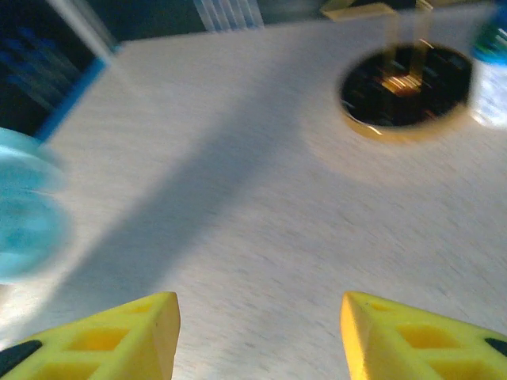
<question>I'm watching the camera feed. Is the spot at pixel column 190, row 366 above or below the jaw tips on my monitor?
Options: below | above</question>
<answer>below</answer>
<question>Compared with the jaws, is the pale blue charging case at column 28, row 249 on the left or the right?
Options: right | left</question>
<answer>left</answer>
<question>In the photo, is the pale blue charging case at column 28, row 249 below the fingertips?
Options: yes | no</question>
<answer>no</answer>
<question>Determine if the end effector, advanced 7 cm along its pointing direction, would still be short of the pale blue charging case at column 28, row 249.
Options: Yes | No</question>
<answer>No</answer>
